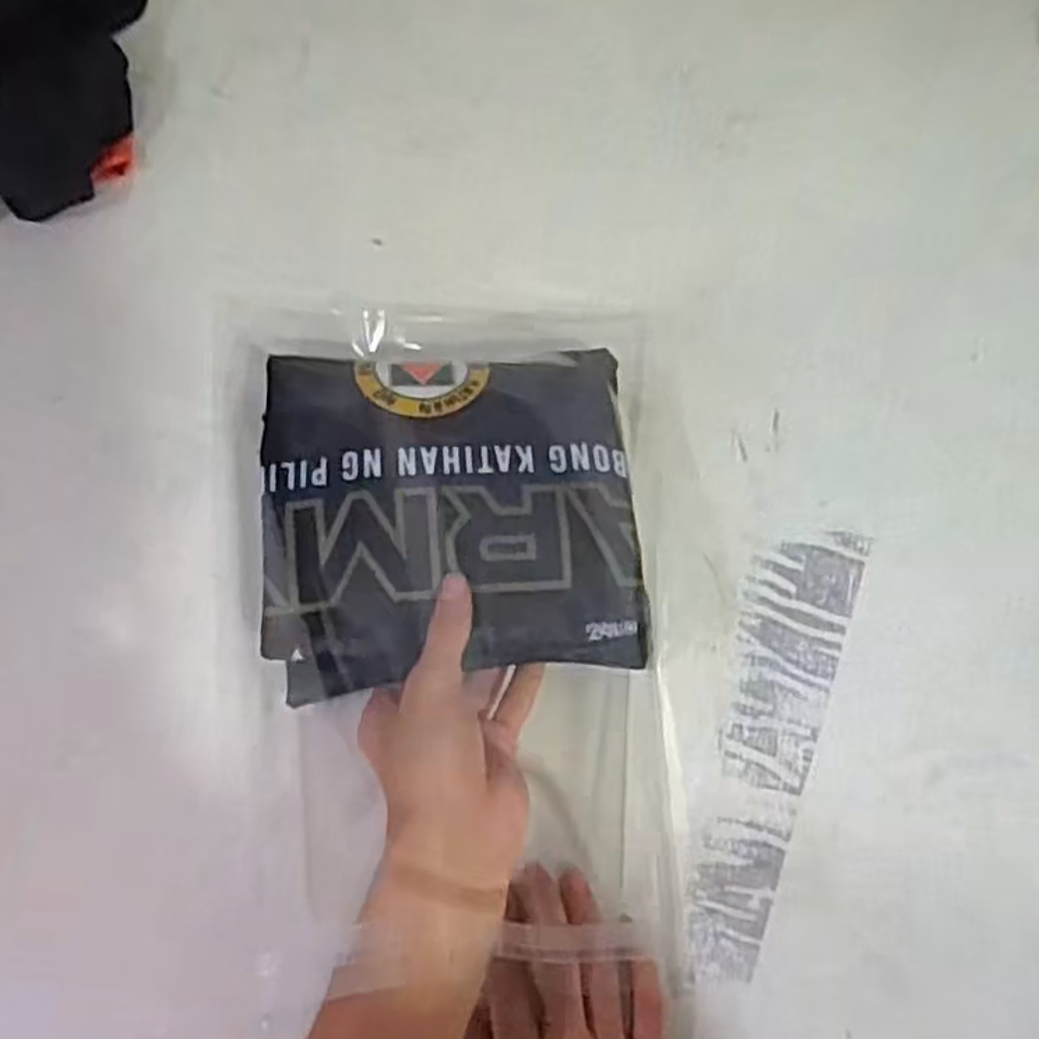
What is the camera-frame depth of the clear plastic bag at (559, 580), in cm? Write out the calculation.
Edges: (616, 314), (616, 938)
Physical size across the line of sight ≈ 31.6 cm
Apparent size = 938 - 314 = 624 px
Focal length ≈ 890 px
Distance from the camera = focal length · physical size / apparent size = 890 · 31.6 / 624 = 45.1 cm
